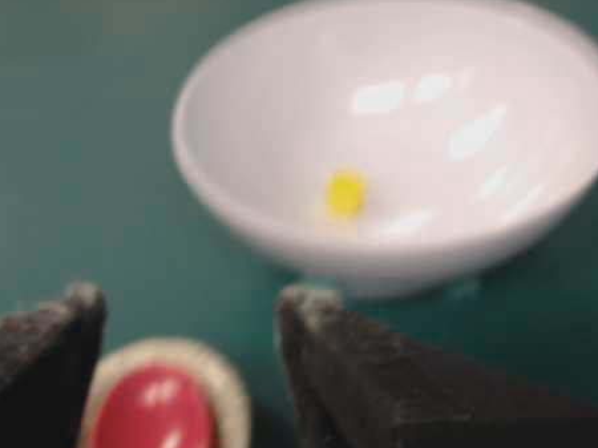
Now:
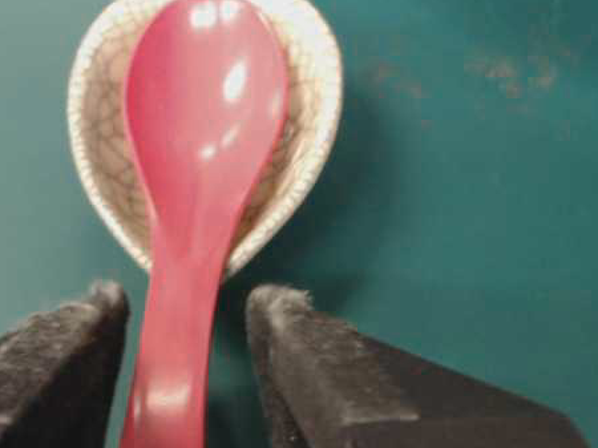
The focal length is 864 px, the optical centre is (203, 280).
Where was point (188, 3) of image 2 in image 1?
[143, 370]
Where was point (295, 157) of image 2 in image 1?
out of view
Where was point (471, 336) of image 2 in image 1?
out of view
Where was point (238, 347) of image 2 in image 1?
out of view
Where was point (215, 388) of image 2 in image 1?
out of view
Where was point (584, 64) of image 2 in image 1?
hidden
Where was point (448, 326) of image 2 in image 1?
out of view
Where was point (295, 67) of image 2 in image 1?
[220, 417]
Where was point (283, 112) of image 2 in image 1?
out of view
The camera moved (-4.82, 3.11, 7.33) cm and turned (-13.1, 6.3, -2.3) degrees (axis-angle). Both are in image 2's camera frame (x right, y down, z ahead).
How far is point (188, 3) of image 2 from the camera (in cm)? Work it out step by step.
Same point in image 1: (143, 370)
Lens distortion: small
Without the rotation = (143, 370) rotated by (13.1, -6.3, 2.3) degrees = (46, 167)
Disparity in y = 167 - 3 = 164 px
Pixels from centre = 167 - 280 = -113 px
Depth = (focal length · move down - pixels from centre · move ahead) / disparity = (864 · 3.11 - (-113) · 7.33) / 164 = (2687.04 - (-828.29)) / 164 = 3515.33 / 164 = 21.4 cm
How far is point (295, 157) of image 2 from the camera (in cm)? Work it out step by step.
Same point in image 1: out of view, so can't triangulate
Depth ≈ 19.9 cm
